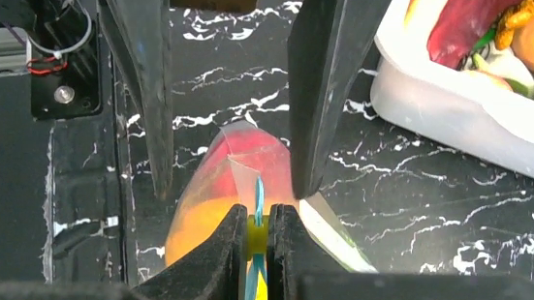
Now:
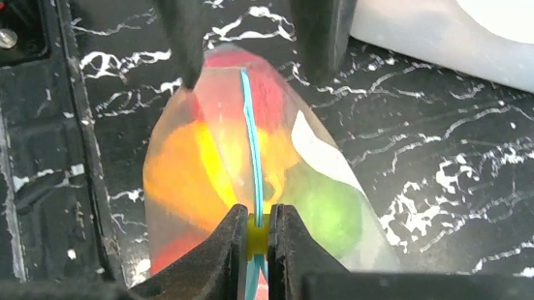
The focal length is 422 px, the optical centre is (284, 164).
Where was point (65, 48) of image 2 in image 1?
[115, 107]
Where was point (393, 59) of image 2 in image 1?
[419, 141]
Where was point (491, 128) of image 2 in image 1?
[512, 216]
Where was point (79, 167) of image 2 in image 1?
[114, 219]
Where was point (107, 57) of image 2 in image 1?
hidden
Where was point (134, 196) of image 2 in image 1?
[161, 252]
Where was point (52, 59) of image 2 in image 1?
[103, 116]
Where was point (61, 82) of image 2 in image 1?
[108, 138]
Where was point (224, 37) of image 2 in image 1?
[260, 108]
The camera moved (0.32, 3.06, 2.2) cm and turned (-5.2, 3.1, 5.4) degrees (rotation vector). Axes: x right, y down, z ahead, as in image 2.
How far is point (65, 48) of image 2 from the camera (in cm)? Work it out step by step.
Match in image 1: (115, 107)
Lens distortion: small
With the camera's turn undone = (115, 107) rotated by (5.2, -3.1, -5.4) degrees = (78, 84)
Parallax in y = 84 − 48 = 36 px
Pixels from centre = 84 − 164 = -80 px
Depth = (focal length × move down − pixels from centre × move ahead) ÷ parallax = (422 × 3.06 − (-80) × 2.2) ÷ 36 = (1291.32 − (-176)) ÷ 36 = 1467.32 ÷ 36 = 40.8 cm
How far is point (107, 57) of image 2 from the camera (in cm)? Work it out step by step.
Match in image 1: hidden, so can't triangulate
Depth by eye ≈ 40.7 cm
